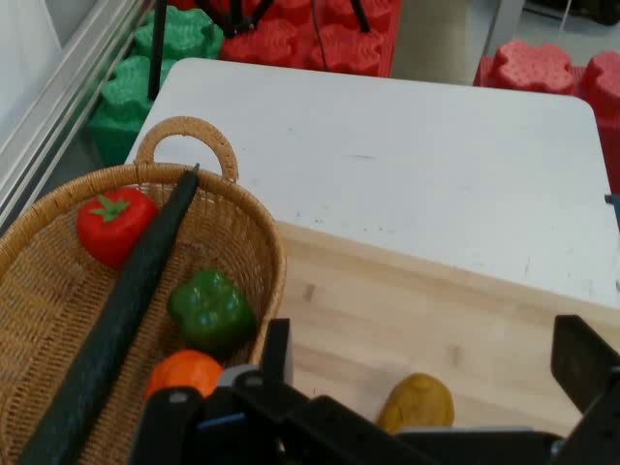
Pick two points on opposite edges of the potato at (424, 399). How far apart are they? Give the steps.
Physical span ≈ 5.6 cm
Opposite edges: (382, 406), (451, 396)
Span in pixels = √((451 − 382)² + (406 − 396)²) = 70 px
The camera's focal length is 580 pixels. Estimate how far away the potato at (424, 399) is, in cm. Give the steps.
Distance from the camera = focal length × physical span / span in pixels = 580 × 5.6 / 70 = 46.4 cm
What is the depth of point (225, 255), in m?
0.604
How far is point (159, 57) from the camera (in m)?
0.896
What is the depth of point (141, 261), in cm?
52.8
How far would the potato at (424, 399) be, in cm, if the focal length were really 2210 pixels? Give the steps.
Distance from the camera = focal length × physical span / span in pixels = 2210 × 5.6 / 70 = 176.8 cm
